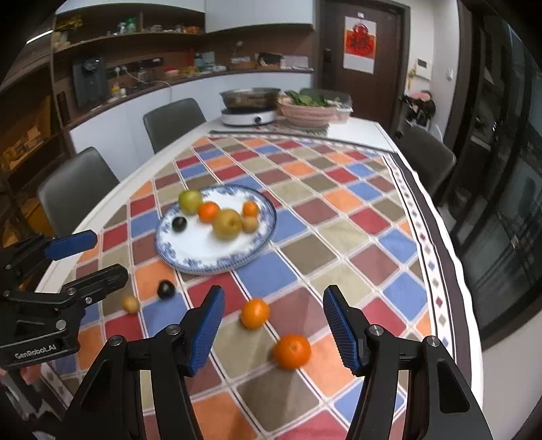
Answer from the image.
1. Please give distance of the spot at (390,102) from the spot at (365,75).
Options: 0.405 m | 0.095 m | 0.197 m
0.405 m
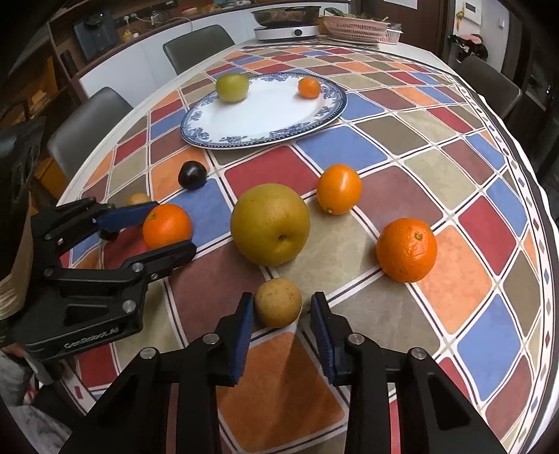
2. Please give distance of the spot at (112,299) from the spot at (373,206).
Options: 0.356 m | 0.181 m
0.181 m
